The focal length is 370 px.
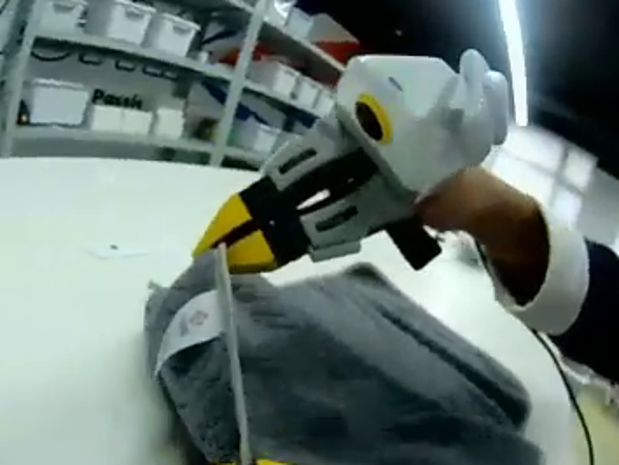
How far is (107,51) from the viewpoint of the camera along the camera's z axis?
7.208ft

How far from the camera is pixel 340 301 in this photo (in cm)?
45.8

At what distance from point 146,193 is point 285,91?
2.69m

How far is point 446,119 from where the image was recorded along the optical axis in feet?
0.53

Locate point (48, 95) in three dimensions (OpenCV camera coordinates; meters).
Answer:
(-1.455, -0.898, 1.691)

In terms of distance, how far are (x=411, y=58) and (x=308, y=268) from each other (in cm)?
42.2

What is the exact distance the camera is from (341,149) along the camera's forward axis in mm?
224

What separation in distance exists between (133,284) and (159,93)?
2899 millimetres

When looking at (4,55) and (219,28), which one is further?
(219,28)

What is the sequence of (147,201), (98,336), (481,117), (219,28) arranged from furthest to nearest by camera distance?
1. (219,28)
2. (147,201)
3. (98,336)
4. (481,117)

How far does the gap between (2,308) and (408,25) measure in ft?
16.14

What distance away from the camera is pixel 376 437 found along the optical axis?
9.42 inches

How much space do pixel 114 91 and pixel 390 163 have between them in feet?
9.47

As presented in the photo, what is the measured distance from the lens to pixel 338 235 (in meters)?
0.21

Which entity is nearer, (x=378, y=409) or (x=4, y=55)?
(x=378, y=409)

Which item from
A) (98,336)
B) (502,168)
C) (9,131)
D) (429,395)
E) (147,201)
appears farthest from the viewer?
(502,168)

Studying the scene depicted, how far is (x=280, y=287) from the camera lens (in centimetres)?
44.0

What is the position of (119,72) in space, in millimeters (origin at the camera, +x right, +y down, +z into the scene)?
(-1349, -1289, 2387)

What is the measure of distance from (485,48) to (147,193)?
4606 mm

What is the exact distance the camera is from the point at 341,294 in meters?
0.48

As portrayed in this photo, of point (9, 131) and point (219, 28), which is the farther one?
point (219, 28)

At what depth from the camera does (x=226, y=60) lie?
10.192 feet

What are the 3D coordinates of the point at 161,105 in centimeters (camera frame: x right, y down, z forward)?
(-110.5, -104.4, 266.2)
